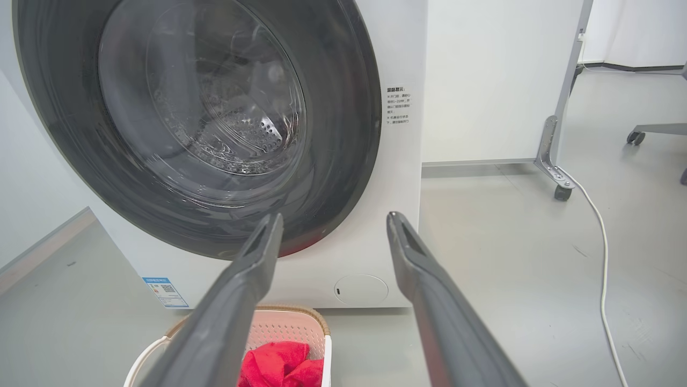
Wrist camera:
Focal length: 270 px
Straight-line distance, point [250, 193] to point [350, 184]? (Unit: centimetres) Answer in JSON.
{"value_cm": 17.4}
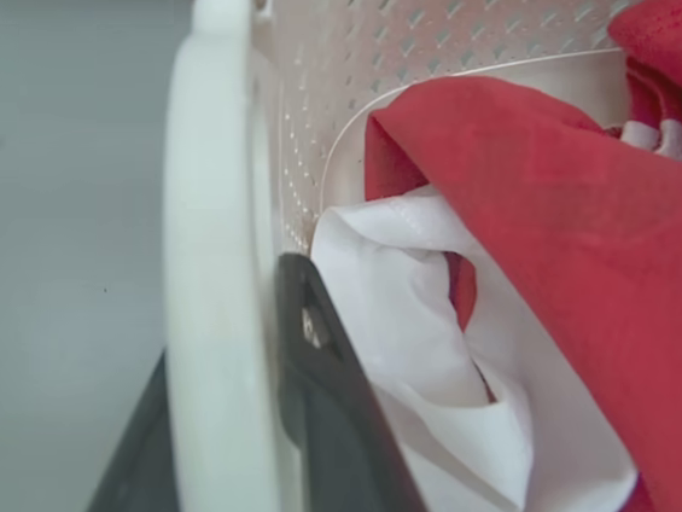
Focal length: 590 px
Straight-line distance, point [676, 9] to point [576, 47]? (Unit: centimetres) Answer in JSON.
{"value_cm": 3.0}
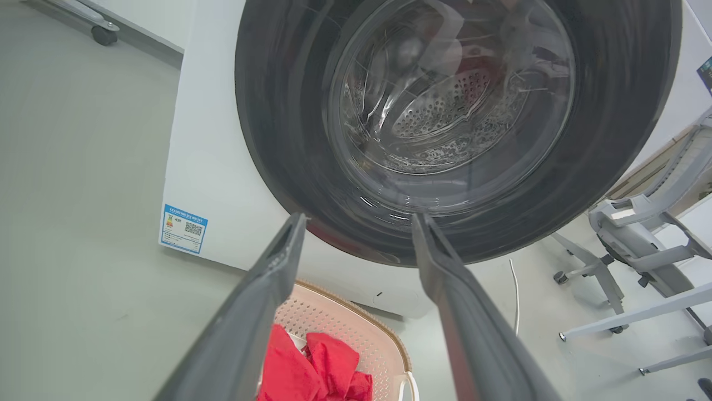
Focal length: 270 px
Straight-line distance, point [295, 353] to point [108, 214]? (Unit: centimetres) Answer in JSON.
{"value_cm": 44.1}
